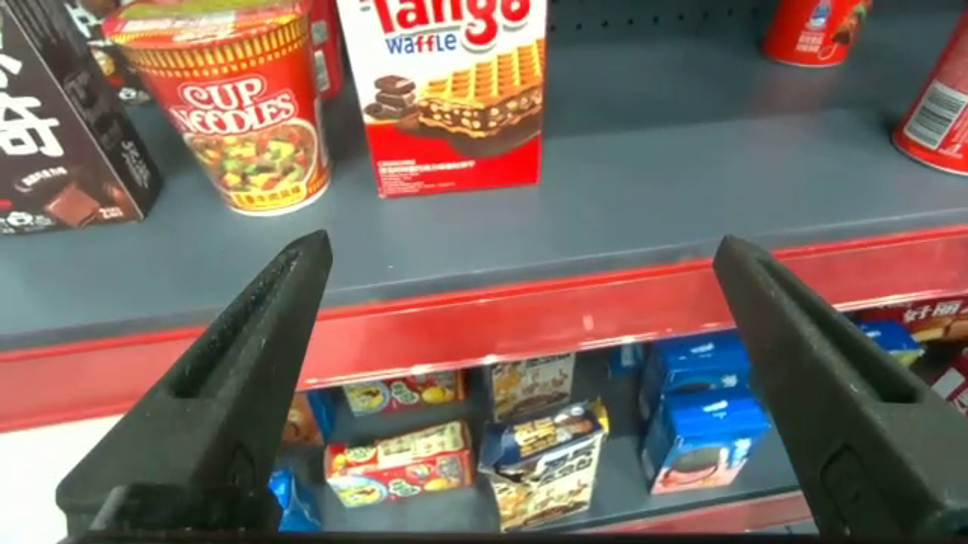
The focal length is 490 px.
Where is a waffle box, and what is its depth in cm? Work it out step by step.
Location: (440, 91)
Endpoints: (359, 98), (543, 98)
Apparent size = 543 - 359 = 184 px
Physical size ≈ 9.8 cm
Distance from the camera = focal length * physical size / apparent size = 490 * 9.8 / 184 = 26.1 cm
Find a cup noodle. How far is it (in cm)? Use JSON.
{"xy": [229, 98], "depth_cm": 23.5}
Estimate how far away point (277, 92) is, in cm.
24.6
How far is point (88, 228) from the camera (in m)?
0.290
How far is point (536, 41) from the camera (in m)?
0.246
